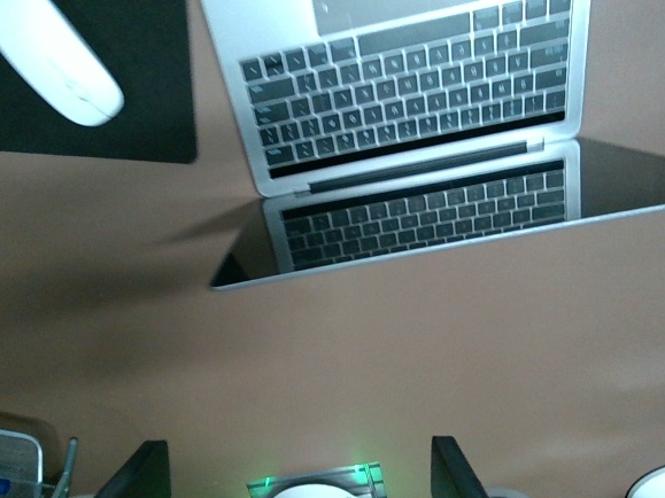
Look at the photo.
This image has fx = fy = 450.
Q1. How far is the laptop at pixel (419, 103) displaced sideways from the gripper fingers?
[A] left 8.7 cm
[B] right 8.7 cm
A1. B

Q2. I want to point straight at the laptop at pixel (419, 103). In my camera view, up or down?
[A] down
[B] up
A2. B

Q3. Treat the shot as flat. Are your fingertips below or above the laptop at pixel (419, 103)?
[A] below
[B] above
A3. A

